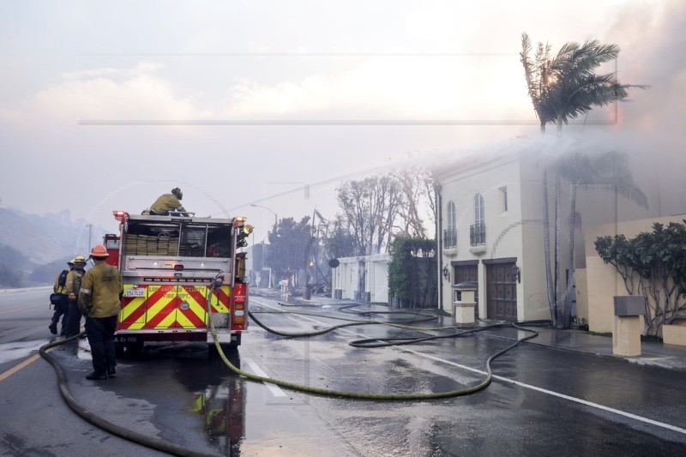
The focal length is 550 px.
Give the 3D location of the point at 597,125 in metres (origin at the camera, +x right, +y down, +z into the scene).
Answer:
(8.96, -3.62, 19.55)

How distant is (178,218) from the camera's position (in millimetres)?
10039

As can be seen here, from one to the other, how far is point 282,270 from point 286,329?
60.5 metres

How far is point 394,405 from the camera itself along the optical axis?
6691mm

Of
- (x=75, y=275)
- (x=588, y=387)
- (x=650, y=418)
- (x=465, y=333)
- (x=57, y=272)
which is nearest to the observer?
(x=650, y=418)

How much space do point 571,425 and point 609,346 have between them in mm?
8284

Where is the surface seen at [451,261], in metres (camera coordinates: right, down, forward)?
(4.84, 1.45, 24.73)

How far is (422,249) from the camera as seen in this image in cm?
2886

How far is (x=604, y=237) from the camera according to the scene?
1579cm

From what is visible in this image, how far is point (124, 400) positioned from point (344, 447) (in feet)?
9.82

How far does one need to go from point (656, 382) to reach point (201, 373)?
280 inches

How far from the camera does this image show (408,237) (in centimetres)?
2894

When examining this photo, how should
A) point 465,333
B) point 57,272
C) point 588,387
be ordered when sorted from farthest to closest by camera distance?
1. point 57,272
2. point 465,333
3. point 588,387

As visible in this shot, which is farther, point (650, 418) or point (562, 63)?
point (562, 63)

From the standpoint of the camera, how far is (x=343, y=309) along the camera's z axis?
91.7 ft

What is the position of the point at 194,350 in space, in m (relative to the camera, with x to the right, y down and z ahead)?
(-3.03, 2.48, 11.30)

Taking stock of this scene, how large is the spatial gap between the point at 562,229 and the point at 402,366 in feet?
40.4

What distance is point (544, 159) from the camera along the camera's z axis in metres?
18.5

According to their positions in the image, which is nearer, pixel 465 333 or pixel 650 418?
pixel 650 418

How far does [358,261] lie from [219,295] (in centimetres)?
2917

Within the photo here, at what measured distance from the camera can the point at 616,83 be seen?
16828 mm

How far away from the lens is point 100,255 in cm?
815
